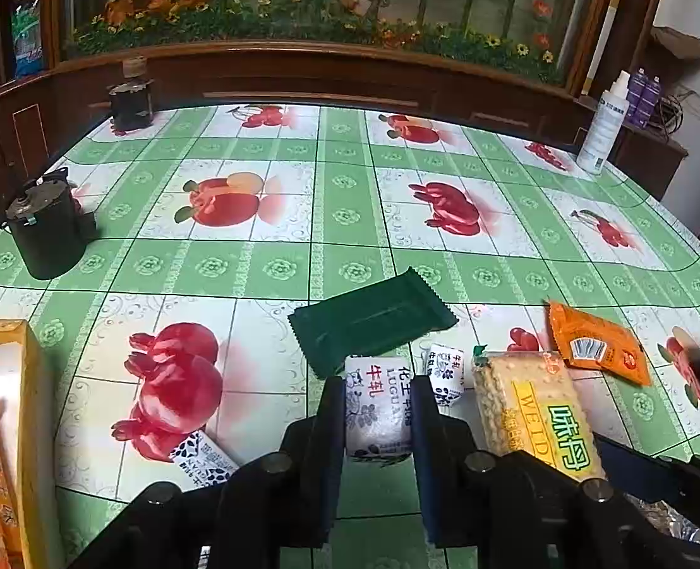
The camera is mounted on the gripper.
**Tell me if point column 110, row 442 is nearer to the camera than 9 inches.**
Yes.

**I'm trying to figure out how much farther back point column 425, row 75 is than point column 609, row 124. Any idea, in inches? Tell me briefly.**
24.3 inches.

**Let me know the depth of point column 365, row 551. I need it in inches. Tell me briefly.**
5.7 inches.

